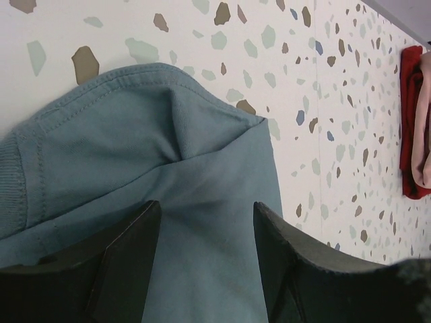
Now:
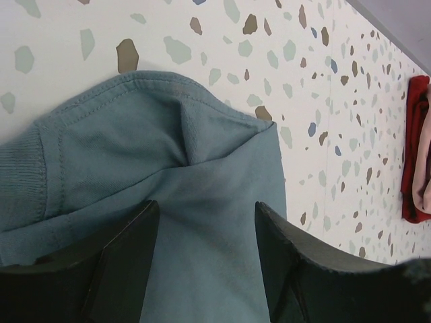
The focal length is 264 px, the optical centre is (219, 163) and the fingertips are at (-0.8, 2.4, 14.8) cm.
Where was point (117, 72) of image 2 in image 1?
[76, 84]
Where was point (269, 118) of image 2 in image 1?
[253, 112]
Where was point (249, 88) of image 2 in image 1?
[227, 83]
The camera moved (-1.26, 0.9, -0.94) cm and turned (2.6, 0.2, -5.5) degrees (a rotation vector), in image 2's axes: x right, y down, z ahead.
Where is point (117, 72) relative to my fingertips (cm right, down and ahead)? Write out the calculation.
Same point in image 1: (76, 84)
Lens distortion: small
With the camera's turn undone = (76, 84) rotated by (-2.6, -0.2, 5.5) degrees = (84, 84)
Parallax in x = 84 - 117 = -33 px
Pixels from centre = 84 - 219 = -135 px
Depth = (focal length * move right - pixels from centre * move ahead) / parallax = (264 * (-1.26) - (-135) * (-0.94)) / (-33) = (-332.64 - 126.9) / (-33) = -459.54 / (-33) = 13.9 cm
Right of the camera ≈ -5.5 cm
Down from the camera ≈ -4.9 cm
From the fingertips = (right, down, depth) - fingertips = (-5.5, -4.9, 13.9) - (-0.8, 2.4, 14.8) = (-4.7, -7.3, -0.9) cm
Is that point where the fingertips would close? no
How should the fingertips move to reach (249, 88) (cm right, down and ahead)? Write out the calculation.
Same point in image 1: (227, 83)
Lens distortion: small
With the camera's turn undone = (227, 83) rotated by (-2.6, -0.2, 5.5) degrees = (233, 97)
Parallax in x = 233 - 249 = -16 px
Pixels from centre = 233 - 219 = 14 px
Depth = (focal length * move right - pixels from centre * move ahead) / parallax = (264 * (-1.26) - 14 * (-0.94)) / (-16) = (-332.64 - (-13.16)) / (-16) = -319.48 / (-16) = 20.0 cm
Right of the camera = (x - centre x) * depth / focal length = (249 - 219) * 20.0 / 264 = 2.3 cm
Down from the camera = (y - centre y) * depth / focal length = (88 - 163) * 20.0 / 264 = -5.7 cm
From the fingertips = (right, down, depth) - fingertips = (2.3, -5.7, 20.0) - (-0.8, 2.4, 14.8) = (3.1, -8.1, 5.2) cm
Is that point where the fingertips would close? no
